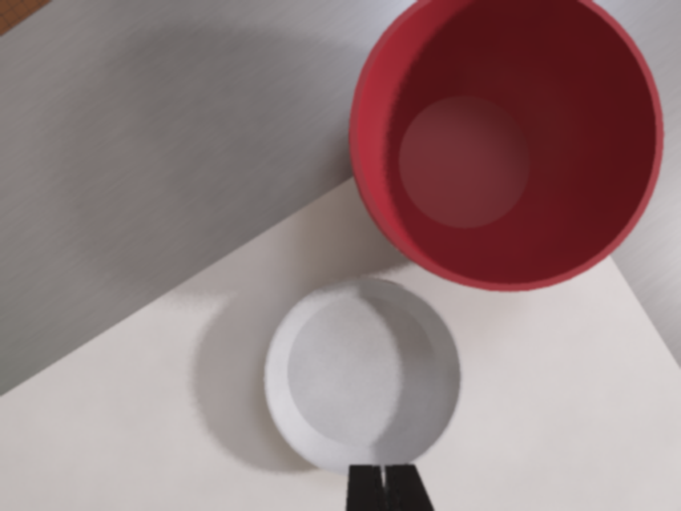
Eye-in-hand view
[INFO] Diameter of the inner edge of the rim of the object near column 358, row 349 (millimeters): 81
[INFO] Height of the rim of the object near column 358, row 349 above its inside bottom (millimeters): 12
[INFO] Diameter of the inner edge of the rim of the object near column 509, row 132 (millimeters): 104
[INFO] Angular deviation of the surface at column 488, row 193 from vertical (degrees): 90
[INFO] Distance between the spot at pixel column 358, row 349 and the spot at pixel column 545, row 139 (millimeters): 123
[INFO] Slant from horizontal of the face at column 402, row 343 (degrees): 0
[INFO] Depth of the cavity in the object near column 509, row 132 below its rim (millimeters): 54
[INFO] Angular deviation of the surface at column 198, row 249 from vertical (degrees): 90
